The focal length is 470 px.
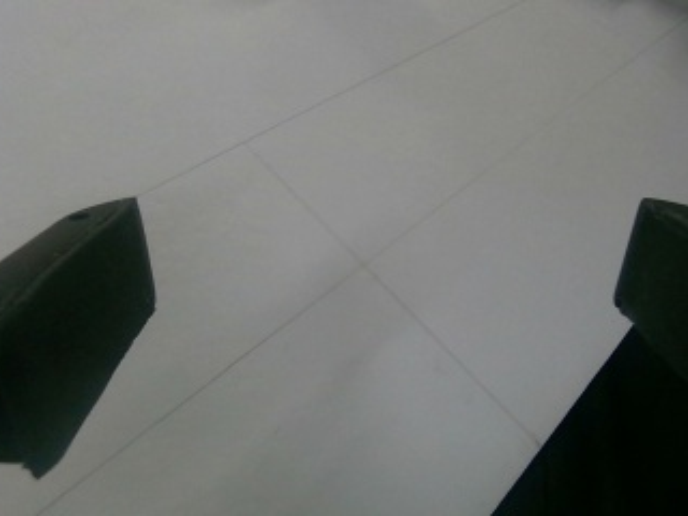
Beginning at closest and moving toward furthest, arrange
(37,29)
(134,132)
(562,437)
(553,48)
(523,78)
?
(562,437)
(134,132)
(37,29)
(523,78)
(553,48)

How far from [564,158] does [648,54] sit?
15.6 centimetres

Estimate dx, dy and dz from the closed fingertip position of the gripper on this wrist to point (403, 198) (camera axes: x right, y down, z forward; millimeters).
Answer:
(24, -26, 136)

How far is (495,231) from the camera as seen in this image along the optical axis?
242mm

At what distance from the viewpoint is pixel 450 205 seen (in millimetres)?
246

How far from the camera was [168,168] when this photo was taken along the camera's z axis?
229 millimetres

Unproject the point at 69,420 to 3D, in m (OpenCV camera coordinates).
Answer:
(-0.039, 0.023, 0.067)

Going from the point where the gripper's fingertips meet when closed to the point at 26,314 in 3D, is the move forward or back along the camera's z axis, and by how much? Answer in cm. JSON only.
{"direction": "back", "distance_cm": 5.0}

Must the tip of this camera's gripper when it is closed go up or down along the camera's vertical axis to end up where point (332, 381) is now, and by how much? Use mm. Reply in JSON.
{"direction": "down", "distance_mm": 55}

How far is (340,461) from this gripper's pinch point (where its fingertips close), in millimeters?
106

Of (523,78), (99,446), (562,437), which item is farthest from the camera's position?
(523,78)

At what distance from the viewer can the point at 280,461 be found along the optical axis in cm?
17.2

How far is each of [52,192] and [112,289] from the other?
17.0cm

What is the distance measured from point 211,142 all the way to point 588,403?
0.219 meters

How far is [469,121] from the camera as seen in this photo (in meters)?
0.281

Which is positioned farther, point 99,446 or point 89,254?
point 99,446

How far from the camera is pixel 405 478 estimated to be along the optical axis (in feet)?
0.575

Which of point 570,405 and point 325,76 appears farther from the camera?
point 325,76

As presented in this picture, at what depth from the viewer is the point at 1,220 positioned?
202mm

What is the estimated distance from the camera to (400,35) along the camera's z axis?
312 mm

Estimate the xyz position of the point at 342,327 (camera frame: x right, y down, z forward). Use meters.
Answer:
(0.000, 0.030, 0.202)

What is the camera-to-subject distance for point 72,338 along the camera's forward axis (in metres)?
0.066

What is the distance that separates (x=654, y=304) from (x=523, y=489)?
0.433 feet

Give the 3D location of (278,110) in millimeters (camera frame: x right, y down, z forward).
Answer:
(-36, -82, 261)

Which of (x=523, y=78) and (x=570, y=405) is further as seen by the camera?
(x=523, y=78)

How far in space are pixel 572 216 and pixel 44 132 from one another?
0.277 metres
